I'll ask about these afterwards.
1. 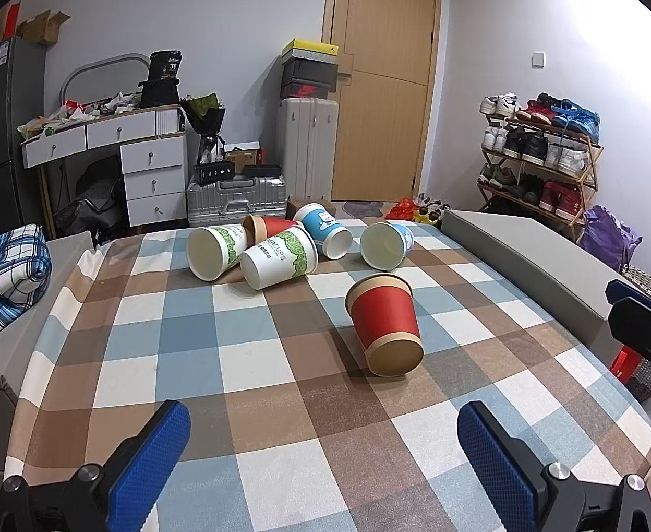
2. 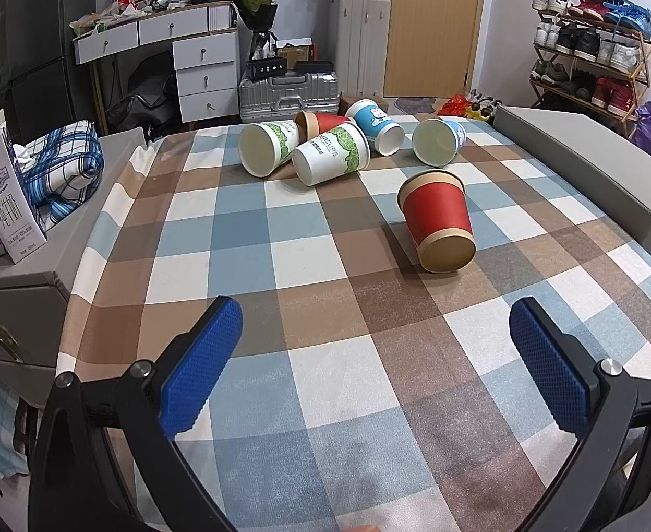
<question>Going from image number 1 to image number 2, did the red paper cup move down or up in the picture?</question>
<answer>up</answer>
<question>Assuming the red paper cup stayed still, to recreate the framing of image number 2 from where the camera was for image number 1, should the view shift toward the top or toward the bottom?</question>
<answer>toward the bottom</answer>
